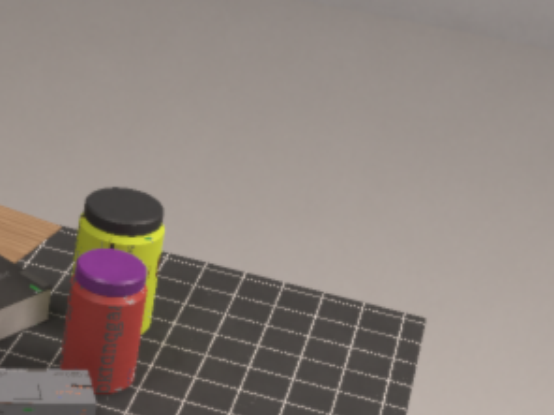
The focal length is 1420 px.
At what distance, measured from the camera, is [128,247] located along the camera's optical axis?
1220 millimetres

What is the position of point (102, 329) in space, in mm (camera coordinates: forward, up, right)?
(1153, -100, -141)

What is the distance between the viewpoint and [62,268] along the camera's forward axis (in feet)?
4.491

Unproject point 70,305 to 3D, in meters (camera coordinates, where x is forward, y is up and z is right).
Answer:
(1.164, -0.081, -0.169)

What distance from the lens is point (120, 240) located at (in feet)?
3.997

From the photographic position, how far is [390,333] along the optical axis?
1.371 meters

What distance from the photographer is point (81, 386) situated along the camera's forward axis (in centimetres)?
112.8

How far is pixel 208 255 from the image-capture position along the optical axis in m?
2.965

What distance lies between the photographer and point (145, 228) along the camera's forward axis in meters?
1.222

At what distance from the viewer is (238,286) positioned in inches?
55.09

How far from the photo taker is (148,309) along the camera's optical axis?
127.1 centimetres
